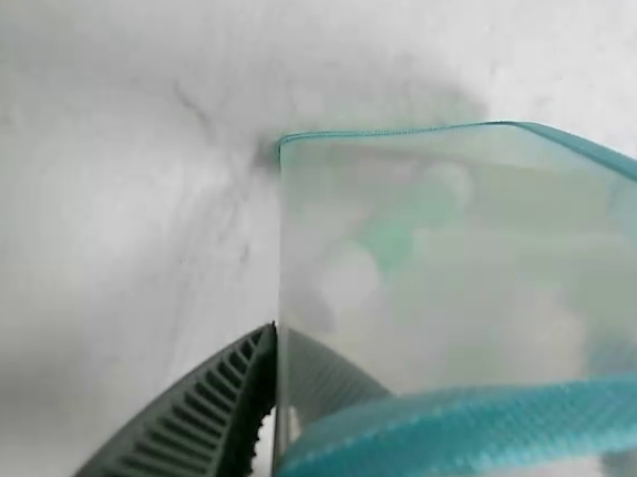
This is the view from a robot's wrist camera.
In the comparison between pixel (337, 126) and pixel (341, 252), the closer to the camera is pixel (341, 252).
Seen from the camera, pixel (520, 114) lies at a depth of 261mm.
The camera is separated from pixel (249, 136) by 255mm.
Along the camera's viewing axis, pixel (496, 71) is 258mm out.
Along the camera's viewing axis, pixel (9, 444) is 265mm out.
